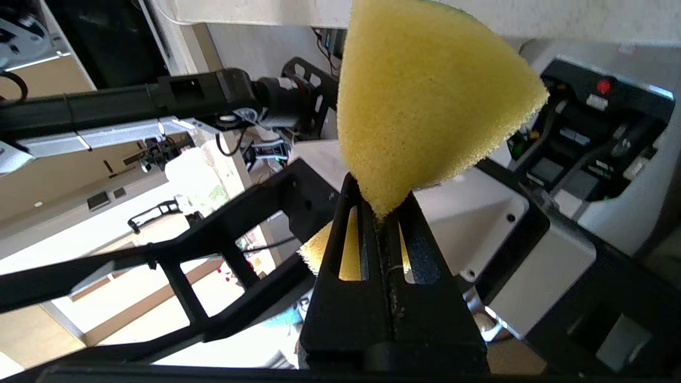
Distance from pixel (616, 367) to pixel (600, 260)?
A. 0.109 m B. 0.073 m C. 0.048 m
A.
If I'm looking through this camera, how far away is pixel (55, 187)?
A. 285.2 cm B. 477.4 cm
A.
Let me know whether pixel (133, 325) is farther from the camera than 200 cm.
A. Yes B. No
A.
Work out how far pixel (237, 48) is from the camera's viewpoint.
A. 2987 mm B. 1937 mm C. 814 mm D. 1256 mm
A.
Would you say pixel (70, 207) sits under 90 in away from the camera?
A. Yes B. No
B.
